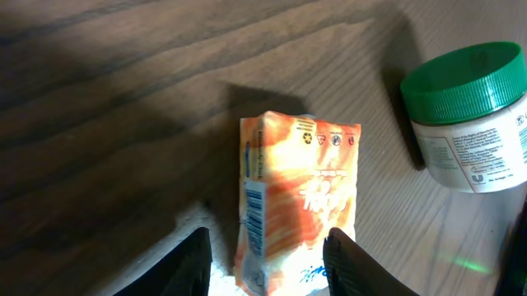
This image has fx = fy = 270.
### Align with the box seen at (x=469, y=115): left or right?
Right.

### In the wrist camera, up or down from the end effector centerline, how far is the box seen at (x=469, y=115)?
Up: 0.020 m.

### How much reach is still needed along the approach axis to get level with the box seen at (x=469, y=115)?
Roughly 0.080 m.

